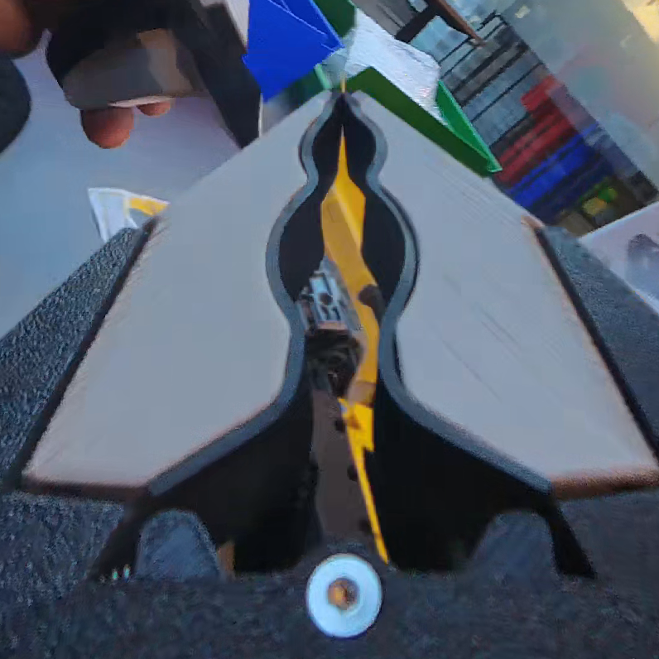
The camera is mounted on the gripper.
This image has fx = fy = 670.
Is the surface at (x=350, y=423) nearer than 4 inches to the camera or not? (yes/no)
No.

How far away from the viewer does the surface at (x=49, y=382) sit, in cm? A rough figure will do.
8 centimeters.

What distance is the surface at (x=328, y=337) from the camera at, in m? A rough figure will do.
0.24 meters.

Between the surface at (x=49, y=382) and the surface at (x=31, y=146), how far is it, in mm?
334 millimeters.

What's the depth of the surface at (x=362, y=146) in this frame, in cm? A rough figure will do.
12 centimeters.

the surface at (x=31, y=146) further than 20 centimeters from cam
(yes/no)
Yes.

